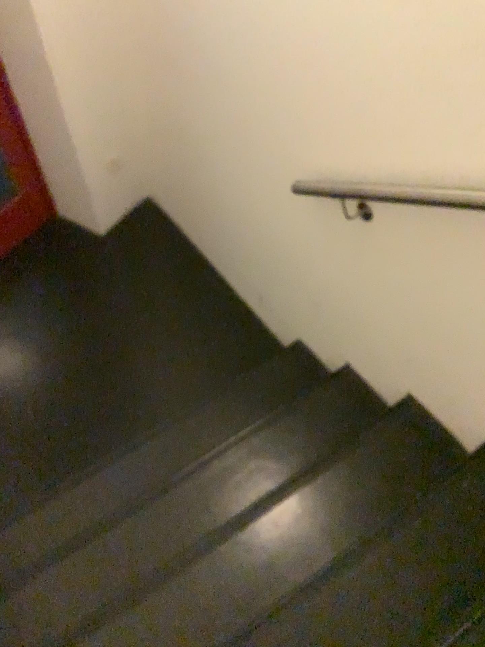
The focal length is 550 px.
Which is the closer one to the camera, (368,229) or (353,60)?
(353,60)

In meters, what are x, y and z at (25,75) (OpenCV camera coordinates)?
(-0.90, -1.00, 2.28)

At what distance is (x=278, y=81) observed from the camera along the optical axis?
5.12ft

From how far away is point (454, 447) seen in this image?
1593 millimetres

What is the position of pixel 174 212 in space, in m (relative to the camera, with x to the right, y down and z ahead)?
(-0.36, -0.56, 2.92)

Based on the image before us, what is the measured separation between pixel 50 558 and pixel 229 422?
747mm

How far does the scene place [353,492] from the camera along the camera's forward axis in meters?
1.59

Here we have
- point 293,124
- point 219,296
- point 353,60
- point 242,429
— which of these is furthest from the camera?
point 219,296

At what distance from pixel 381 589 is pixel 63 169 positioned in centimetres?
230

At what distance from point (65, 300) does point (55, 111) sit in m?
0.87

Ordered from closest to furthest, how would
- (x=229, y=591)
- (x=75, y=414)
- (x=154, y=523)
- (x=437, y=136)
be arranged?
(x=437, y=136) < (x=229, y=591) < (x=154, y=523) < (x=75, y=414)

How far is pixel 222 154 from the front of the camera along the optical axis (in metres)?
2.10

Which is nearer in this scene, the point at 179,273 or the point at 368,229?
the point at 368,229

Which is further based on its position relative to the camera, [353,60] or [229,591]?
[229,591]

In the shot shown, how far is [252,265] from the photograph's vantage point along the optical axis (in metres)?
2.37

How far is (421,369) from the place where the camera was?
1.66 metres

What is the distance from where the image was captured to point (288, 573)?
1454mm

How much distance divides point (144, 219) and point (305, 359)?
1.30 m

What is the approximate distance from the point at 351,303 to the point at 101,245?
1.58m

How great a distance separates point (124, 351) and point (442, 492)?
1.54 metres

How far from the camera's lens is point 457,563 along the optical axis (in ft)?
4.34

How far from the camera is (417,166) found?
1267 millimetres

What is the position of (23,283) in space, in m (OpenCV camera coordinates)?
(-1.11, -0.17, 2.76)
